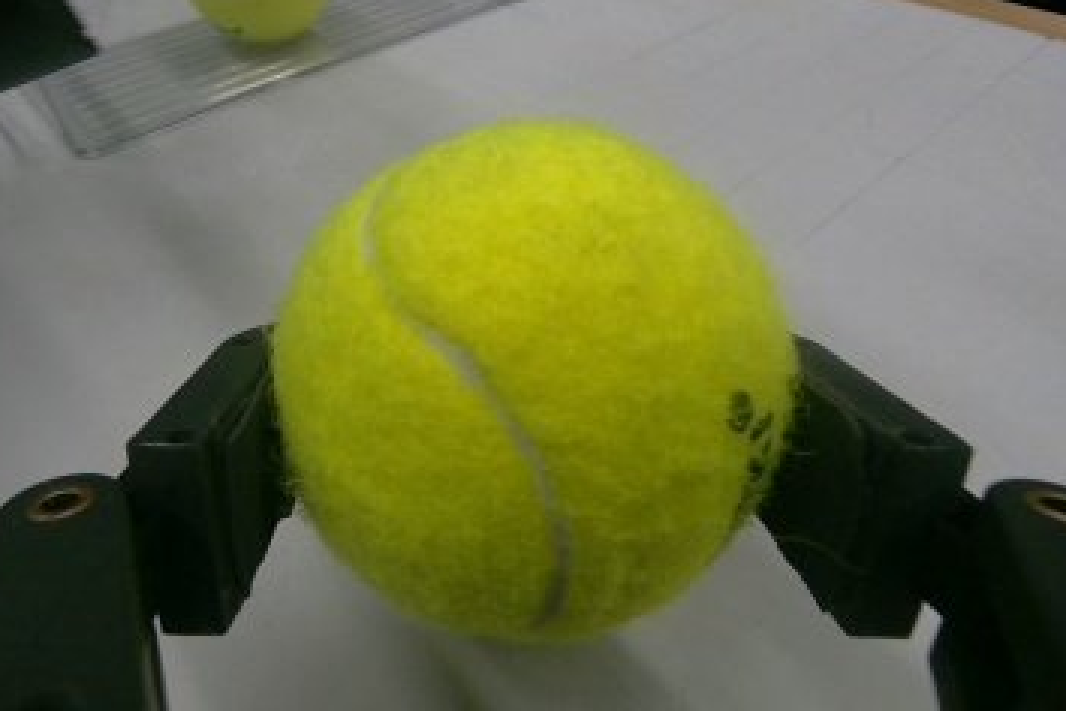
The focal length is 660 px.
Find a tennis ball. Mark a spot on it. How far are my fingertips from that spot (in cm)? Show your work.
Where the fingertips would meet: pixel (510, 399), depth: about 11.2 cm
Tennis ball: pixel (534, 360), depth: about 6.3 cm
Forward = object depth - fingertip depth = 6.3 - 11.2 = -4.9 cm
Right of the fingertips: about -0.2 cm
Down from the fingertips: about -0.7 cm
Straight-line distance = sqrt(forward^2 + right^2 + down^2) = sqrt((-4.9)^2 + (-0.2)^2 + (-0.7)^2) = 5.0 cm
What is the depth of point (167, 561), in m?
0.071
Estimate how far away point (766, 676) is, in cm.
11.9
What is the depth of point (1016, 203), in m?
0.213
